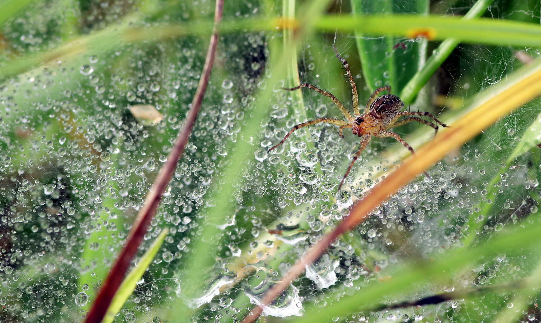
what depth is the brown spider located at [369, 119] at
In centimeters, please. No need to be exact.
It's 7 cm away.
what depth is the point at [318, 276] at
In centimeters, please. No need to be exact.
It's 6 cm away.
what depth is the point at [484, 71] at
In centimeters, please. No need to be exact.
It's 6 cm away.
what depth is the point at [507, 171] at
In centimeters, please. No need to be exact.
It's 6 cm away.
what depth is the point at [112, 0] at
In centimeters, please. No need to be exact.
It's 8 cm away.
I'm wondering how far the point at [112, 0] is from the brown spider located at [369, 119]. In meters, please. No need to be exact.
roughly 0.06 m
